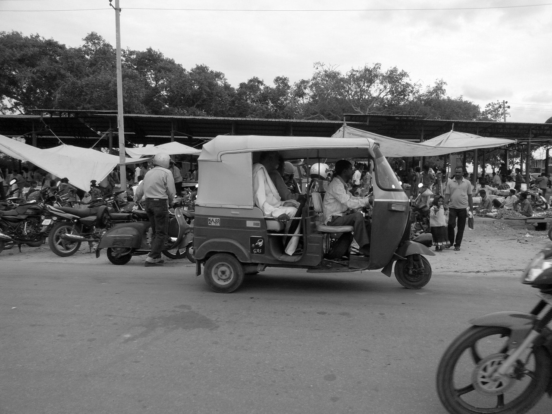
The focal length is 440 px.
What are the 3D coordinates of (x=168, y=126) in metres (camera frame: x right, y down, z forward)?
(-5.09, -3.81, 21.03)

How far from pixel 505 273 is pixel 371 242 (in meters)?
3.22

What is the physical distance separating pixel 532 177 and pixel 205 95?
68.4 feet

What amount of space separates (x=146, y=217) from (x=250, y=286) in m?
2.87

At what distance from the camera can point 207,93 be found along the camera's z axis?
1156 inches

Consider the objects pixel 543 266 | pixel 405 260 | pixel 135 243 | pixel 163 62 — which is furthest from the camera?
pixel 163 62

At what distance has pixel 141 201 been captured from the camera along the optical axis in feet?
25.5

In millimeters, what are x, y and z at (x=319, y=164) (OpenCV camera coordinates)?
(684, -663, 6938)

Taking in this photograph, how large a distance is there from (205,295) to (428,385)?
316 cm

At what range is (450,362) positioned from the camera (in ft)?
8.71

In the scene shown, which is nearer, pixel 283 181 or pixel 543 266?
pixel 543 266

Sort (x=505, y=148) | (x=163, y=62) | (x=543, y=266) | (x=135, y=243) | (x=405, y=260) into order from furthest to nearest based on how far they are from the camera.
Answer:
1. (x=163, y=62)
2. (x=505, y=148)
3. (x=135, y=243)
4. (x=405, y=260)
5. (x=543, y=266)

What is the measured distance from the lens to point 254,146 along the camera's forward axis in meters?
5.53

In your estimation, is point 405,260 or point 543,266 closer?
point 543,266

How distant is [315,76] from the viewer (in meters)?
33.2

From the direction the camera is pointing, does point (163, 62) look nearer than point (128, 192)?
No

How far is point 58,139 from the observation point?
24859 mm

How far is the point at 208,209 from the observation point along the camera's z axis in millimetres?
5797

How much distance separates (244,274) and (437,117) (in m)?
30.2

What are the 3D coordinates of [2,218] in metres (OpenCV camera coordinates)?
(-5.37, 0.22, 8.72)

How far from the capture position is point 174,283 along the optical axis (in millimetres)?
6293

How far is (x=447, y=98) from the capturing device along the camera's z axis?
118 ft

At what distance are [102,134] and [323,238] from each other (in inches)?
837
